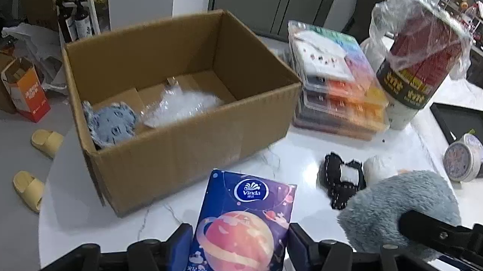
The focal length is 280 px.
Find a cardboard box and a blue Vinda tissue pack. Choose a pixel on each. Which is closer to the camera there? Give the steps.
Cardboard box: at (210, 51), depth ≈ 35.5 cm
Blue Vinda tissue pack: at (238, 246), depth ≈ 13.5 cm
Comparison: 13.5 < 35.5
Answer: blue Vinda tissue pack
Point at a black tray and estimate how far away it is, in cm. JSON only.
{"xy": [454, 119], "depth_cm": 92.8}
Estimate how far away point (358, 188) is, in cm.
30.6
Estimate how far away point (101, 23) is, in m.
0.875
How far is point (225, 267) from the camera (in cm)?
12.9
